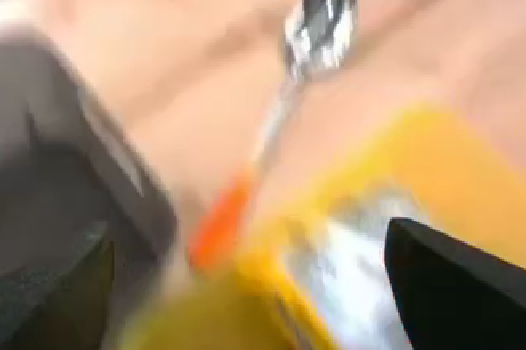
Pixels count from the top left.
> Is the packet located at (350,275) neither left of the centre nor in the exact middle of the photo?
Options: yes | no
yes
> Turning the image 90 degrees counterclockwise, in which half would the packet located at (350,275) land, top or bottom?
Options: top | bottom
top
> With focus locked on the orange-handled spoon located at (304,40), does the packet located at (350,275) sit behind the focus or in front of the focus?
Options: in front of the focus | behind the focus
in front of the focus
